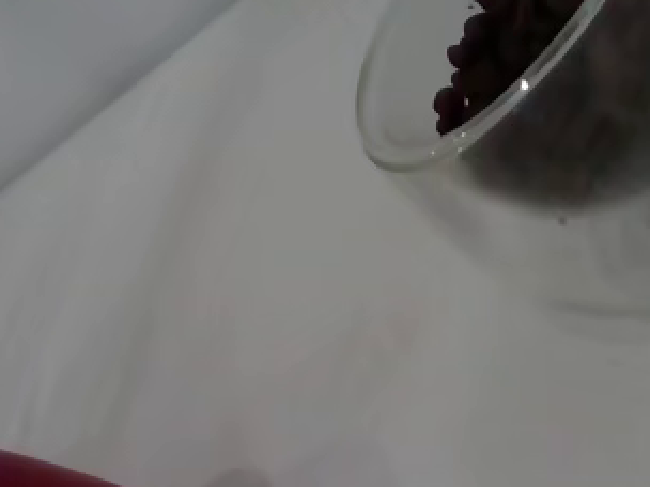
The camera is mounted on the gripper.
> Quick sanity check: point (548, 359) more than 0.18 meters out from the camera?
Yes.
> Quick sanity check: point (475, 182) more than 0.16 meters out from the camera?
Yes.
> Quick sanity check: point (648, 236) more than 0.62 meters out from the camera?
No.
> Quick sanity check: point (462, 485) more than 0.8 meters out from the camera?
No.
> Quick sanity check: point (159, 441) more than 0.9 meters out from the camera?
No.
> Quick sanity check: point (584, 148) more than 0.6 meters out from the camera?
No.
